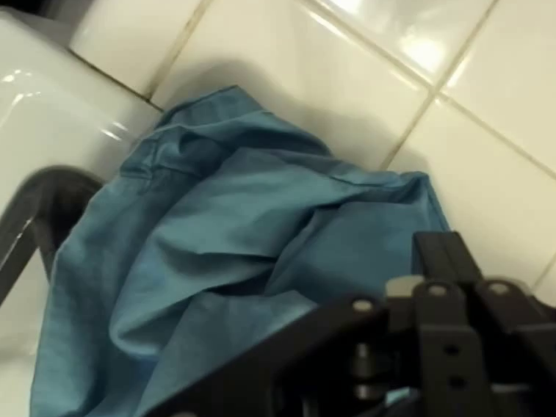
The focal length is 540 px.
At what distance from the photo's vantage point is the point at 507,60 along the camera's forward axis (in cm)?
26.1

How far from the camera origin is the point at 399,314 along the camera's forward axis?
0.407ft

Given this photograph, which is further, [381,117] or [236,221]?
[381,117]

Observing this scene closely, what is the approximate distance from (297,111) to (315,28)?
1.56 inches

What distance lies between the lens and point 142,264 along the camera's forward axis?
0.22 m

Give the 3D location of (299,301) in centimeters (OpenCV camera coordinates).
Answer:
(0.9, 3.7, 21.3)

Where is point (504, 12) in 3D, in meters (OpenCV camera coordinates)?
(0.112, -0.098, 0.255)

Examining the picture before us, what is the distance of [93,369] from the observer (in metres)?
0.24

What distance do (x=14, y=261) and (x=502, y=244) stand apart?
244 millimetres

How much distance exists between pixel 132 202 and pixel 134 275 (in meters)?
0.03

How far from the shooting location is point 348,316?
4.52 inches

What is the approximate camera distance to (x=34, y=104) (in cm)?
24.8

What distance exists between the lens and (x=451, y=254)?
0.476 ft

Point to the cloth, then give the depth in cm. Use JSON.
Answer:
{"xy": [223, 227], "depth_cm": 21.9}

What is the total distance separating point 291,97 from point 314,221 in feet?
0.22

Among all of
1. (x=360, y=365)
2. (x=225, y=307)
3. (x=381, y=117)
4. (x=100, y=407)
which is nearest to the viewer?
(x=360, y=365)

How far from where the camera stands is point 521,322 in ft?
0.35

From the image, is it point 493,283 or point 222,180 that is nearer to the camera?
point 493,283
